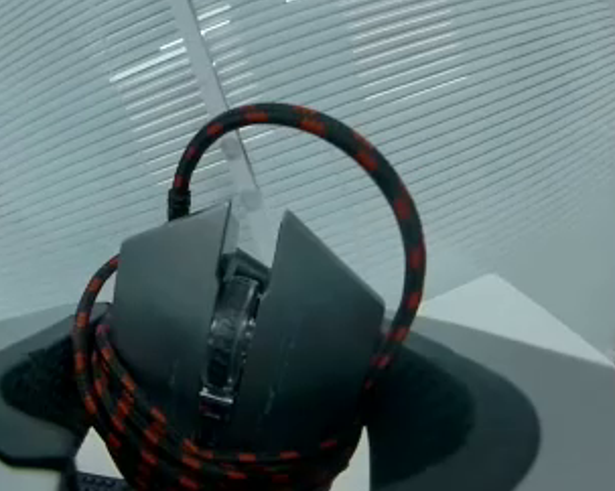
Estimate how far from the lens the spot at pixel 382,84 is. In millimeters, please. 539 millimeters
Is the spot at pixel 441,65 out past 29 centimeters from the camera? yes
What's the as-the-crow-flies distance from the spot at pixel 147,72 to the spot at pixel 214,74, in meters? 0.135 meters
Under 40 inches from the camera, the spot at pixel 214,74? yes
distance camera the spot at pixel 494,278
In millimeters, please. 714 millimeters
